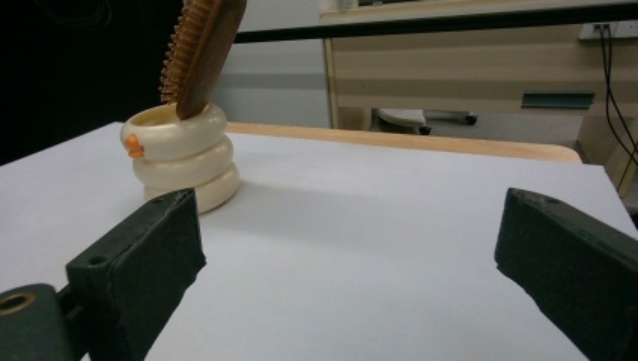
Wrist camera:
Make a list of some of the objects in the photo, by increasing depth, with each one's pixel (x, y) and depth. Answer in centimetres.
brown wooden hairbrush: [205, 33]; 25.9 cm
white power outlet: [589, 32]; 104.8 cm
office chair: [416, 121]; 190.3 cm

